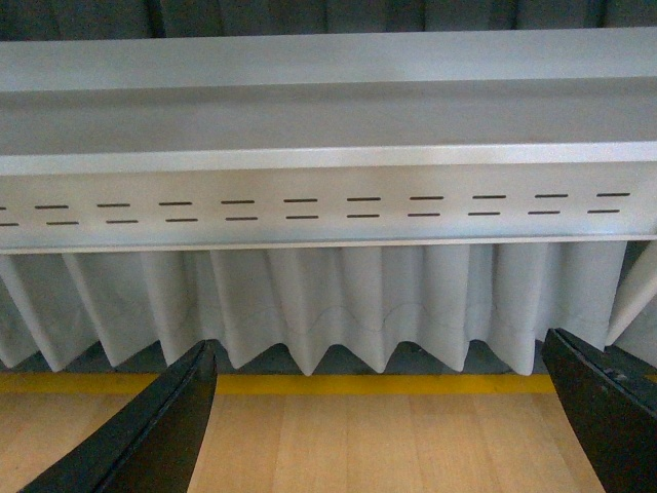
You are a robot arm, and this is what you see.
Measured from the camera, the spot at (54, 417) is 72.8 centimetres away.
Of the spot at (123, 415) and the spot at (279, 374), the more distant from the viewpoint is the spot at (279, 374).
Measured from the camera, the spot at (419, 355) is 81.5 centimetres away.
